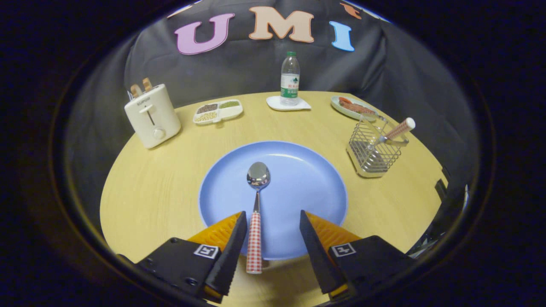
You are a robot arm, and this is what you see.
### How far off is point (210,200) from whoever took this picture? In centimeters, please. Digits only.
17.3

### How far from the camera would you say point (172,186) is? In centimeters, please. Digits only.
19.8

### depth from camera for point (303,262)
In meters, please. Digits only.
0.122

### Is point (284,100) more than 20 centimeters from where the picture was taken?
Yes.

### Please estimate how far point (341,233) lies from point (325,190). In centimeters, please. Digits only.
11.0

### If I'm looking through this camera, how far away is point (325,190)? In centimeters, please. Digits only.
19.6

